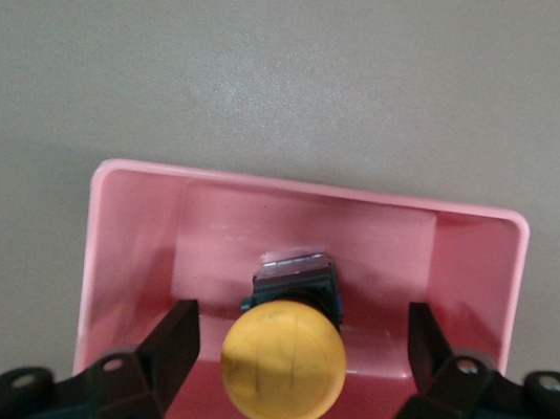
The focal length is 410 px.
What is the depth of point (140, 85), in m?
0.194
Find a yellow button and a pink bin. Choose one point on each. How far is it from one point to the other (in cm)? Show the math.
Yellow button: pixel (283, 353), depth ≈ 12.1 cm
Pink bin: pixel (176, 233), depth ≈ 19.7 cm
Offset across the image ≈ 6.6 cm
Depth offset = 19.7 − 12.1 = 7.6 cm
Distance = √(offset across the image² + depth offset²) = √(6.6² + 7.6²) = 10.1 cm
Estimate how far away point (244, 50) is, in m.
0.197
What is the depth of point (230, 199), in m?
0.199
